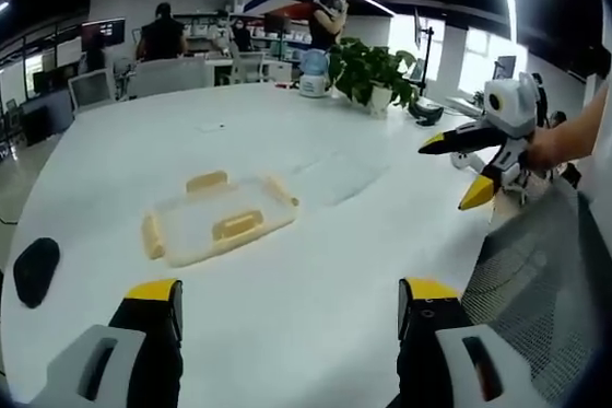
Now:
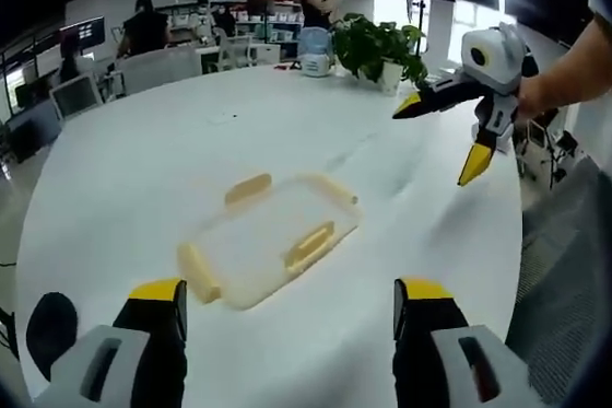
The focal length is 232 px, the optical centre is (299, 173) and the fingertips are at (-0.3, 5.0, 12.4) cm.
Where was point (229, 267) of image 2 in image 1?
[176, 237]
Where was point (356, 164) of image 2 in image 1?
[313, 174]
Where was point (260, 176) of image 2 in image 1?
[217, 173]
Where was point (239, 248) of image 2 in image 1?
[188, 225]
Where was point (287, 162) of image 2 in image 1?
[250, 165]
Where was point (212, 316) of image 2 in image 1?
[155, 269]
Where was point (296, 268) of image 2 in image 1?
[225, 243]
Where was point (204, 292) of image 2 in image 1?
[152, 250]
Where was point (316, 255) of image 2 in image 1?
[243, 236]
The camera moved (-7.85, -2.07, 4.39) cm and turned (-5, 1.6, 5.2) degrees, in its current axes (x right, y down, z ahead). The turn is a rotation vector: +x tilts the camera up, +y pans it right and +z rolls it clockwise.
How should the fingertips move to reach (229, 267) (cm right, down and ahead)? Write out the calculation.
In image 1: (176, 237)
Lens distortion: too large to triangulate
Depth by eye ≈ 19.6 cm
Right of the camera ≈ -6.5 cm
Down from the camera ≈ 8.7 cm
From the fingertips = (right, down, depth) - fingertips = (-6.5, 8.7, 19.6) - (-0.3, 5.0, 12.4) = (-6.2, 3.7, 7.2) cm
Between the fingers? no
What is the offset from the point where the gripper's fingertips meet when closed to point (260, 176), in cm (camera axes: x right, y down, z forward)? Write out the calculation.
In image 1: (217, 173)
Lens distortion: too large to triangulate
Depth by eye ≈ 25.4 cm
Right of the camera = (x - centre x) × depth / focal length = (260 - 299) × 25.4 / 232 = -4.3 cm
Down from the camera = (y - centre y) × depth / focal length = (176 - 173) × 25.4 / 232 = 0.3 cm
From the fingertips = (right, down, depth) - fingertips = (-4.3, 0.3, 25.4) - (-0.3, 5.0, 12.4) = (-4.0, -4.7, 13.0) cm
Between the fingers? no
